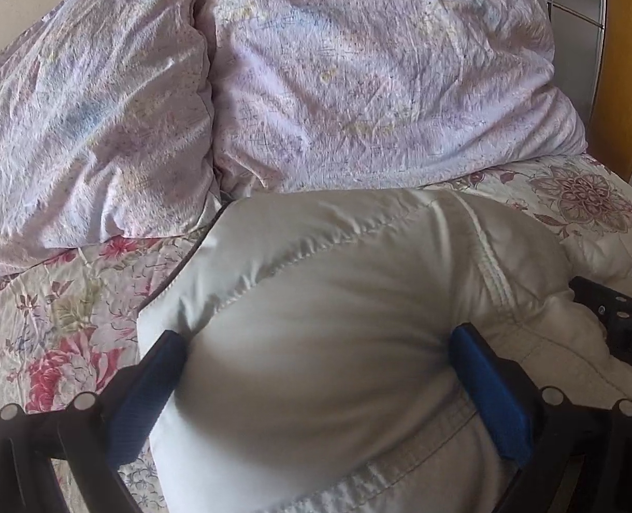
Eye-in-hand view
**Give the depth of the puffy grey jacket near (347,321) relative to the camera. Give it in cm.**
Its depth is about 10.3 cm.

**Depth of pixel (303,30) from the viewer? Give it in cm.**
It's about 26.6 cm away.

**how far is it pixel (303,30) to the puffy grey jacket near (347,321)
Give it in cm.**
roughly 30.2 cm

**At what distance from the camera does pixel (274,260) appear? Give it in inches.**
I'd say 4.7 in.

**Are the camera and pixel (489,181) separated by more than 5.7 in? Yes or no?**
Yes.

